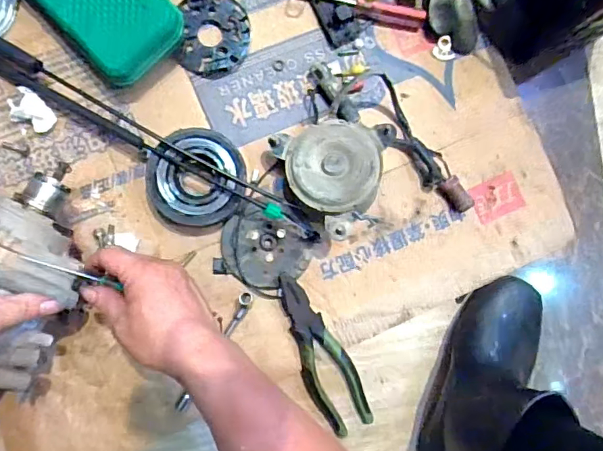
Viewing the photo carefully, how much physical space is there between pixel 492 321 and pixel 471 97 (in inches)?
10.56

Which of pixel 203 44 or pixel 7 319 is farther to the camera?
pixel 203 44

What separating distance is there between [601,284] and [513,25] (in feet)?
1.107

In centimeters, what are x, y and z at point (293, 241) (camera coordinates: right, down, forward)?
(-1.0, 1.8, 53.5)

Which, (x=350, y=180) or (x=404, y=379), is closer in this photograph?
(x=350, y=180)

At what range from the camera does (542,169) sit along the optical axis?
57.3 centimetres

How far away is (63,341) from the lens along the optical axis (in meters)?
0.511

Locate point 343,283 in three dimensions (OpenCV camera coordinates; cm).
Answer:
(4.9, 6.8, 55.4)

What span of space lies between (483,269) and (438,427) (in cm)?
18.8

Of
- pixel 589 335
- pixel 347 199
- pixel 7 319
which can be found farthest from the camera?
pixel 589 335

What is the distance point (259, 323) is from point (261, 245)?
8.8 cm

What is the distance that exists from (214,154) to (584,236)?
46.6 centimetres

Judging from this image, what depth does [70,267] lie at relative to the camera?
0.428 m

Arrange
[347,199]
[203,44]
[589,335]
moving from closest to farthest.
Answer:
[347,199]
[203,44]
[589,335]

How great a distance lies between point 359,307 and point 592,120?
385mm

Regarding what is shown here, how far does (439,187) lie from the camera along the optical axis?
56.4 centimetres

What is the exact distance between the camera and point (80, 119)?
0.530 metres

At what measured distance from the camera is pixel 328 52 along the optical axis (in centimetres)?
56.0

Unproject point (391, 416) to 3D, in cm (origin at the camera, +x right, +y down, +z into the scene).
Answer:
(10.7, 22.9, 56.6)

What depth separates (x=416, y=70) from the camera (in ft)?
1.893

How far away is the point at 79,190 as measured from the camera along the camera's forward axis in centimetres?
52.2

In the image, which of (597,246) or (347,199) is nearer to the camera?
(347,199)

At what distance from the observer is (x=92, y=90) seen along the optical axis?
20.93 inches
